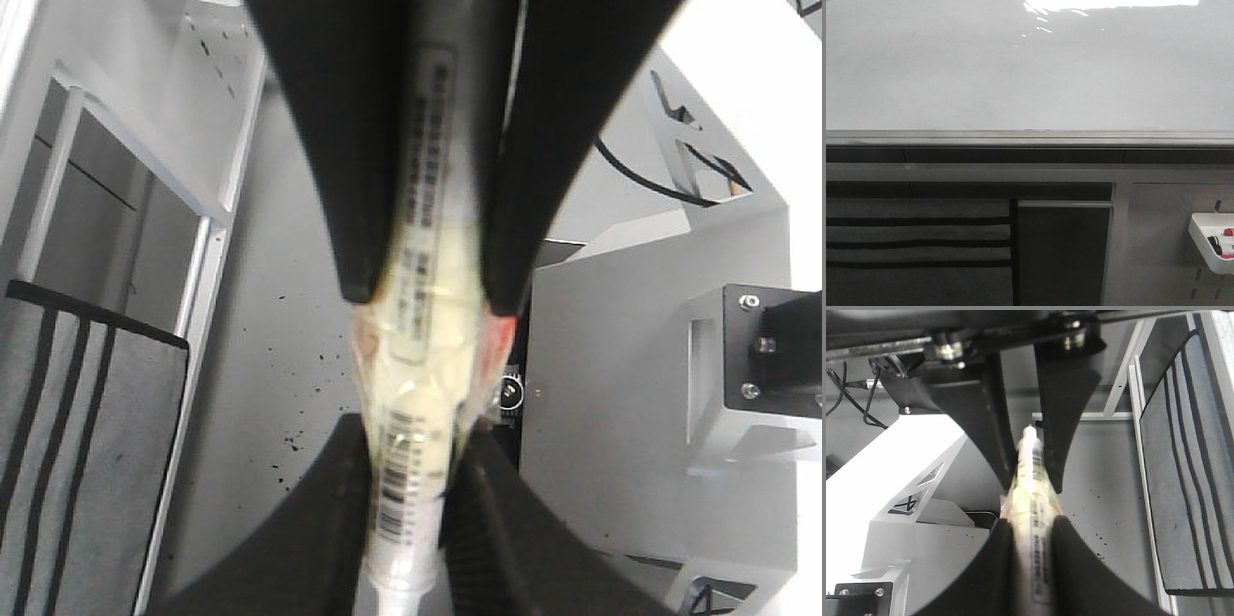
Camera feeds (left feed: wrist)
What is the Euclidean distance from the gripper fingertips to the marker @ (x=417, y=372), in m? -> 0.031
